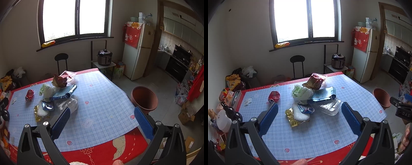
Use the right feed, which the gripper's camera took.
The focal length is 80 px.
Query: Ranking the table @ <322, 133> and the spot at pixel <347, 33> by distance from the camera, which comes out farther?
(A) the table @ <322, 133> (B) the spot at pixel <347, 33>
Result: B
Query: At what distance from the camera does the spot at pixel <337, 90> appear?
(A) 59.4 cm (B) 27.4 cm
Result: A
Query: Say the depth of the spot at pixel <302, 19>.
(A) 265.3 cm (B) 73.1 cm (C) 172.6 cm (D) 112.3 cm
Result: D
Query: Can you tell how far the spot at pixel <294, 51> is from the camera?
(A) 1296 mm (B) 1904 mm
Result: A
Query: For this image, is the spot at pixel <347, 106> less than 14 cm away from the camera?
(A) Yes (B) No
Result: A
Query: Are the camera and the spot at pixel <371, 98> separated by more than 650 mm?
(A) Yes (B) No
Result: B
